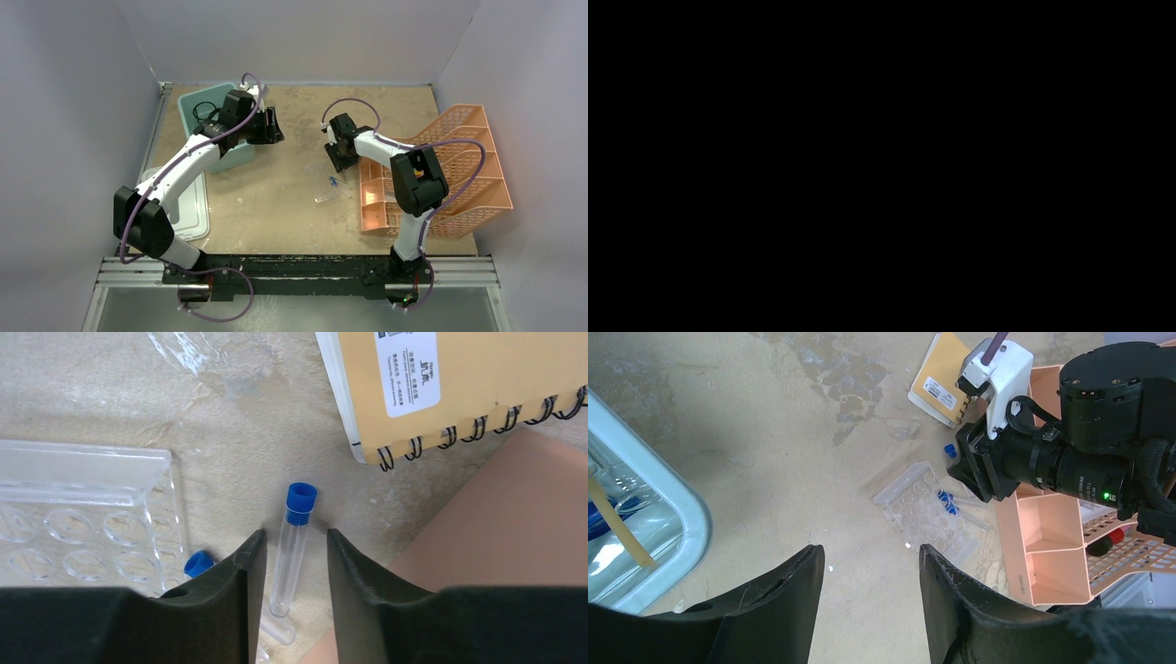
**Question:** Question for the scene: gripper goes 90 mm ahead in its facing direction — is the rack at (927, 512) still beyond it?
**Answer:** yes

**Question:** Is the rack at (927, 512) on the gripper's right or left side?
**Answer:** right

